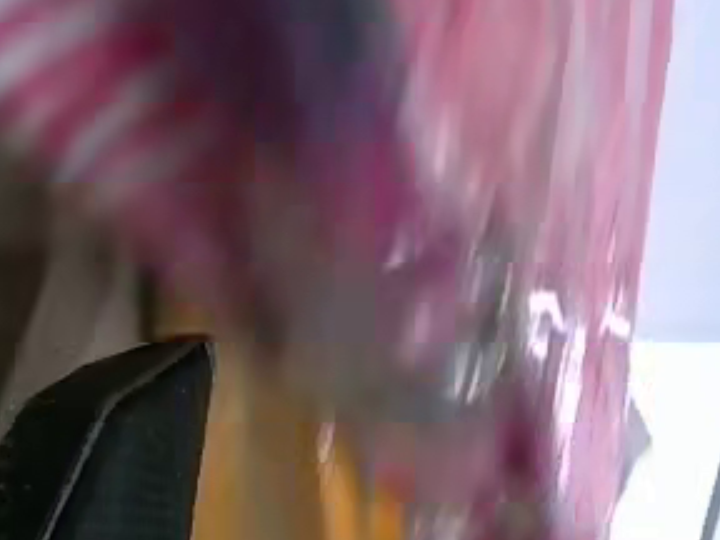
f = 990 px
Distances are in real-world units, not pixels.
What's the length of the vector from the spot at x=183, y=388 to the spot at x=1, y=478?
0.9 inches.

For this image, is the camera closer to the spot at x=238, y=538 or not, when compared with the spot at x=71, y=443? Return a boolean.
False

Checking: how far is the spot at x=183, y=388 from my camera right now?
3.6 inches.

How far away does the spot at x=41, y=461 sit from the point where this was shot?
2.9 inches.

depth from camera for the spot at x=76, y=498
2.8 inches.

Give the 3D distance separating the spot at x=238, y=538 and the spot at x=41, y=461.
2.7 inches.

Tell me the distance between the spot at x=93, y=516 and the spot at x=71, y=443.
0.3 inches.

